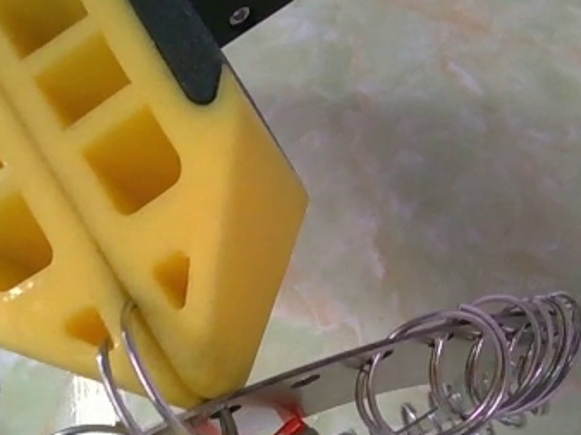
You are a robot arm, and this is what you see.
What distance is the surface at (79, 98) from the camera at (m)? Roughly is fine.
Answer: 0.09
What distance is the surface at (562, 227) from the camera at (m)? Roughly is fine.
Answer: 0.32
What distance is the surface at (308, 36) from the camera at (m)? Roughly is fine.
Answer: 0.41
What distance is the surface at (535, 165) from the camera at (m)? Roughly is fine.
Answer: 0.34
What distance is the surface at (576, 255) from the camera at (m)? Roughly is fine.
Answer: 0.31
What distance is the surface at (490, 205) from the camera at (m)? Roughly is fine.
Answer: 0.33
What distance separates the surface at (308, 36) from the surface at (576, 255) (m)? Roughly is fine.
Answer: 0.20
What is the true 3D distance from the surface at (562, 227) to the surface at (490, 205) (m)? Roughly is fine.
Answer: 0.04
